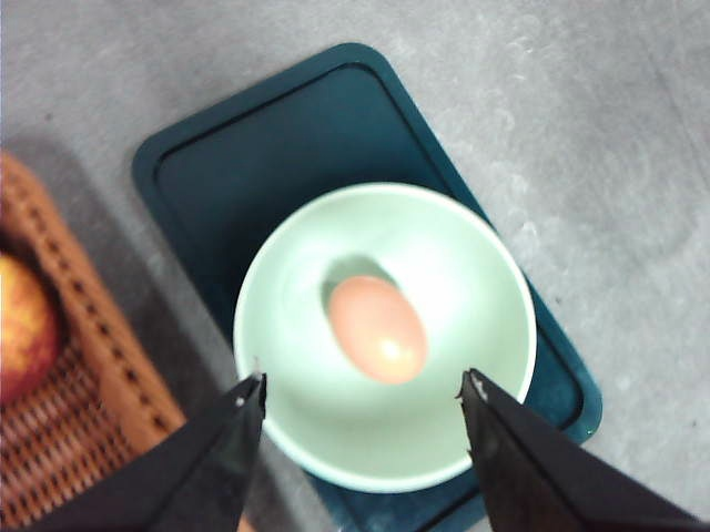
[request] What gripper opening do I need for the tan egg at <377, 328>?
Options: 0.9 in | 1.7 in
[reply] 1.7 in
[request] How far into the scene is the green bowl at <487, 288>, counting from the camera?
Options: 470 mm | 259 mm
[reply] 259 mm
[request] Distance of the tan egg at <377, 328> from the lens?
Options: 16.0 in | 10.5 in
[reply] 10.5 in
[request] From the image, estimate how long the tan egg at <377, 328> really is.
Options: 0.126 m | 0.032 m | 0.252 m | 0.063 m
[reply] 0.063 m
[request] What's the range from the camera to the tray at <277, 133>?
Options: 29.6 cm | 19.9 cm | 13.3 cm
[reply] 29.6 cm
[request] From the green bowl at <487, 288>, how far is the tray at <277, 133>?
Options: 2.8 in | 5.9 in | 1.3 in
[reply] 5.9 in
